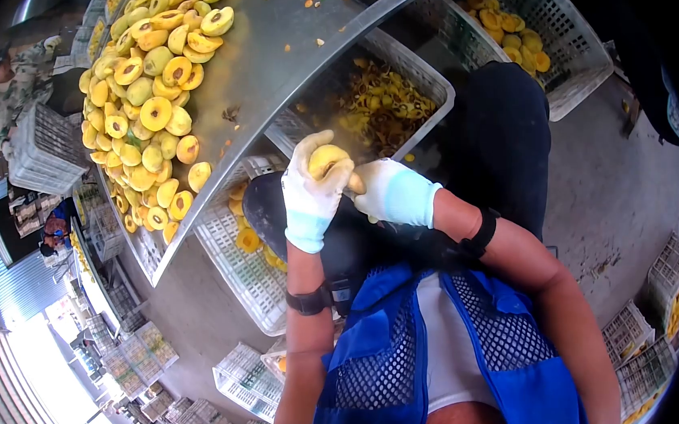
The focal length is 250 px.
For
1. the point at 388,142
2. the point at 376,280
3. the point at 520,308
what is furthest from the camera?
the point at 388,142

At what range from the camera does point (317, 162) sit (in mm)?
315

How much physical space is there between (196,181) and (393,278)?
0.439 m

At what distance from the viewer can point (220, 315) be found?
1.308m

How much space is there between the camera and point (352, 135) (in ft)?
2.350

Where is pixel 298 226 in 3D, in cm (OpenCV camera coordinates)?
(-5.2, 1.8, 31.5)

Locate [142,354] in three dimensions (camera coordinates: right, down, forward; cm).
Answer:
(-185.1, 132.1, 148.3)

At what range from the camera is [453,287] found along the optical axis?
11.00 inches

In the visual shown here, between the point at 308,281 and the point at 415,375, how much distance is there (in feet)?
0.638

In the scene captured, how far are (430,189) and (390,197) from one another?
5.0 centimetres

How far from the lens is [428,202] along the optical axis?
0.911 ft

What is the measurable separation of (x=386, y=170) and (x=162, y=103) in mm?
464

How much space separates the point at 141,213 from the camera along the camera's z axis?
559 mm

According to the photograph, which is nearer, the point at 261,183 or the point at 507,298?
the point at 507,298

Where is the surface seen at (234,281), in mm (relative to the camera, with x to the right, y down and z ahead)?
(-357, 234, 769)

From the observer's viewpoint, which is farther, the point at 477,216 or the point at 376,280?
the point at 376,280

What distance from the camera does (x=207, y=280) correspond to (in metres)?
1.247

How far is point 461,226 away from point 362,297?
0.699 feet

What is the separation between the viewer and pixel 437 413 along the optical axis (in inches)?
5.65

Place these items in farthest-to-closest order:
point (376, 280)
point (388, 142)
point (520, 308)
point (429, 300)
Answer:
point (388, 142)
point (376, 280)
point (429, 300)
point (520, 308)

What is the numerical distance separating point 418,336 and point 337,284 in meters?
0.145

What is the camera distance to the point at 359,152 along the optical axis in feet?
2.377

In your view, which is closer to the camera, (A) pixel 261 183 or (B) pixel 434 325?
(B) pixel 434 325
